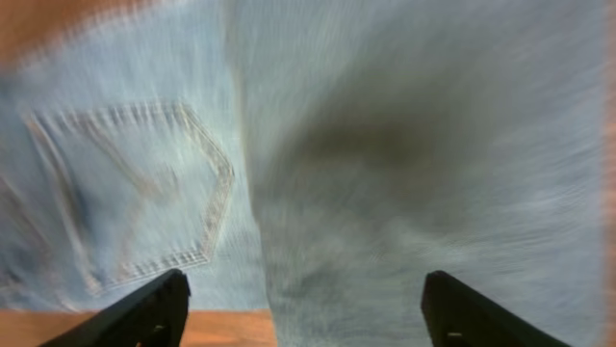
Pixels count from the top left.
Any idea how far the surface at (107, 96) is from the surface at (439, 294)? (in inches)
~10.2 in
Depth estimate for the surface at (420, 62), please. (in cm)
~17.6 cm
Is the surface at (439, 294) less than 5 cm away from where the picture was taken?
nope
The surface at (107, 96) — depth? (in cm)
~23.6 cm
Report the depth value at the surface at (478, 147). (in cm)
~17.6 cm
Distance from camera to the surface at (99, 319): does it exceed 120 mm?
nope
